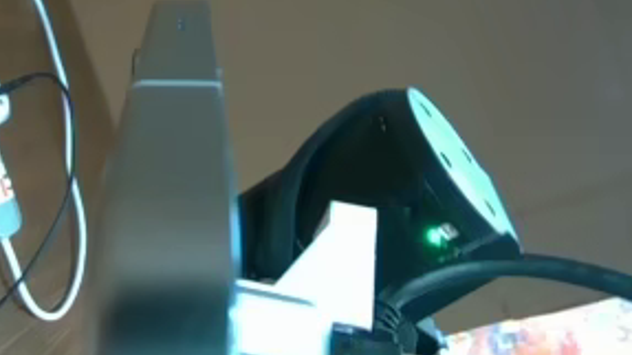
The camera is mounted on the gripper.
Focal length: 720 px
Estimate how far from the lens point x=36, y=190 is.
The range from the camera to point x=36, y=190 is 73.4 cm.

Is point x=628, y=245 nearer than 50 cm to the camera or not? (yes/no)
no

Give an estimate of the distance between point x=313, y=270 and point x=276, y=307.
The distance separating point x=313, y=270 and point x=276, y=307 is roughly 1.4 cm.

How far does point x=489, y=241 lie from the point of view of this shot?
In camera coordinates, point x=489, y=241 has a depth of 23.3 cm.

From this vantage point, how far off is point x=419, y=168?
The range from the camera to point x=419, y=168 is 22.4 cm.

